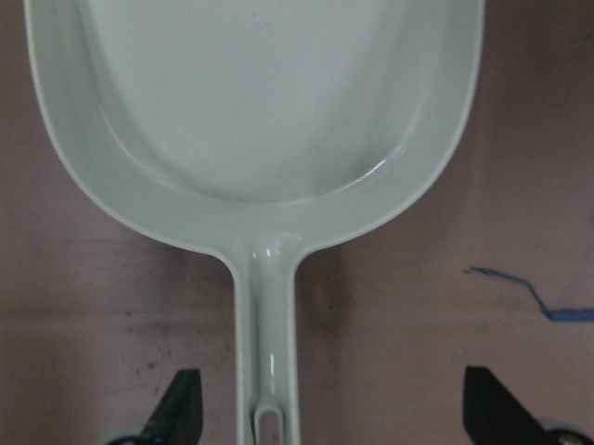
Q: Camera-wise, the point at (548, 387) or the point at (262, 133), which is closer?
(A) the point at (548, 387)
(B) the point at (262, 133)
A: B
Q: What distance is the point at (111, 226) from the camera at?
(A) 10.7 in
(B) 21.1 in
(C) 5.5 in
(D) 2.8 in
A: A
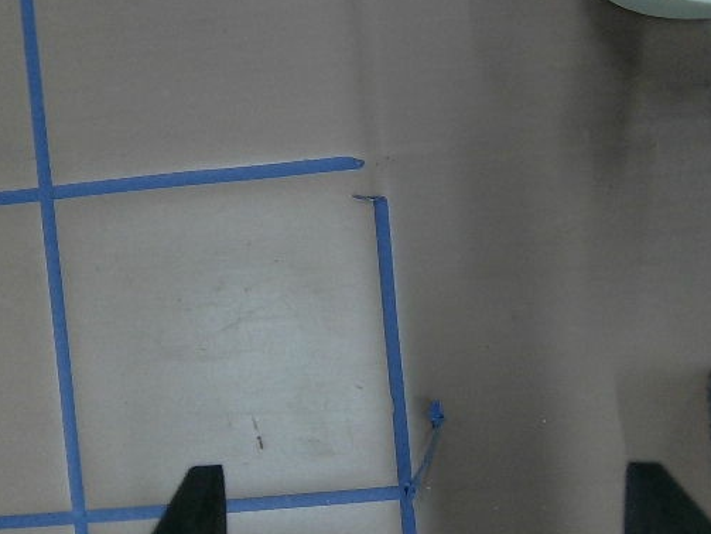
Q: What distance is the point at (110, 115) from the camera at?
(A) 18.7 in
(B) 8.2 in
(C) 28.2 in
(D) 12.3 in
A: A
